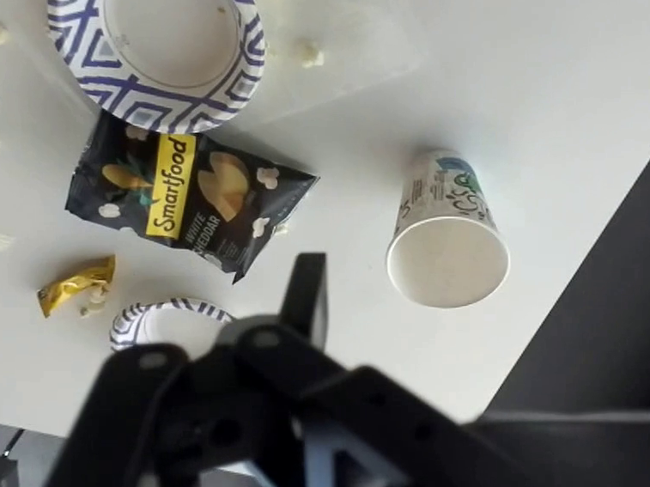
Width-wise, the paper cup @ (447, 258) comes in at 8.0 centimetres.
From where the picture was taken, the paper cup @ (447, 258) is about 46.0 centimetres away.
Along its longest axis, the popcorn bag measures 16.0 centimetres.
